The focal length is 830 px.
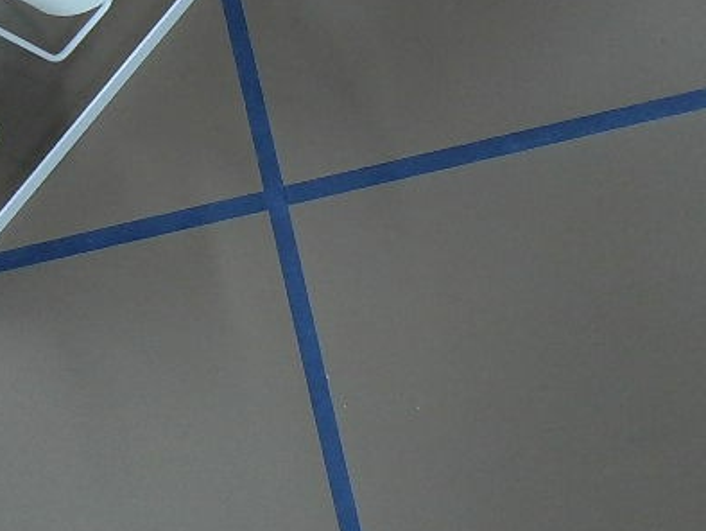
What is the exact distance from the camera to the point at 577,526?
405mm

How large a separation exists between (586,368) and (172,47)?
258 mm

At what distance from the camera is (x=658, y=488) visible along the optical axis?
0.406 metres

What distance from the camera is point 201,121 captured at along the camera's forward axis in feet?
1.350

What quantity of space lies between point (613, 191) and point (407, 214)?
0.101 m

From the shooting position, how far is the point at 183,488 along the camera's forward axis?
407mm

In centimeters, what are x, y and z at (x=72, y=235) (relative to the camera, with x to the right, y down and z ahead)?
(-13.9, -1.5, 41.1)

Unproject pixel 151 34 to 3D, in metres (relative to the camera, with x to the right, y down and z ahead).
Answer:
(-0.099, -0.114, 0.404)

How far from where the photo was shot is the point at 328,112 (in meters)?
0.411

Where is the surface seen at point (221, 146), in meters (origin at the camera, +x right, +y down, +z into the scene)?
(-0.066, -0.059, 0.411)

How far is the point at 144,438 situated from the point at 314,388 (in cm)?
8.6

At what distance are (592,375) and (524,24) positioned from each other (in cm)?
17.6

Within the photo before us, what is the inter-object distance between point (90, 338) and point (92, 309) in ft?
0.046

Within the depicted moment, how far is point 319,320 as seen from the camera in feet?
1.341

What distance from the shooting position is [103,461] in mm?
407

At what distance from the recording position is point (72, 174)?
41.1cm

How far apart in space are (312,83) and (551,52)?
0.391 feet

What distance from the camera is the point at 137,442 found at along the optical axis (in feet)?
1.337
